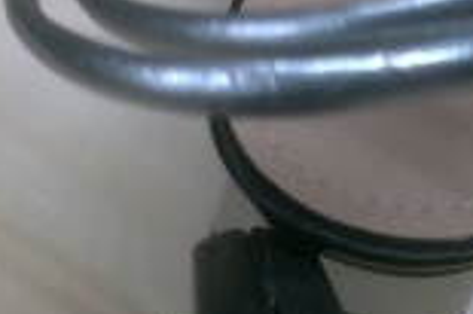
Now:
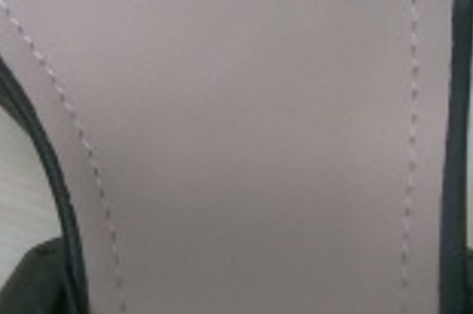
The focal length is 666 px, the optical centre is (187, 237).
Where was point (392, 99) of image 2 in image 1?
out of view
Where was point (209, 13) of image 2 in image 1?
out of view
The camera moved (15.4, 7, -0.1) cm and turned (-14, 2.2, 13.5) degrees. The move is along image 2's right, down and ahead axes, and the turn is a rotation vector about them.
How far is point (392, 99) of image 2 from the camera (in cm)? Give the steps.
Match in image 1: out of view, so can't triangulate
Depth ~ 7.7 cm
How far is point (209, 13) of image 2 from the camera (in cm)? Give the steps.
Match in image 1: out of view, so can't triangulate
Depth ~ 7.6 cm
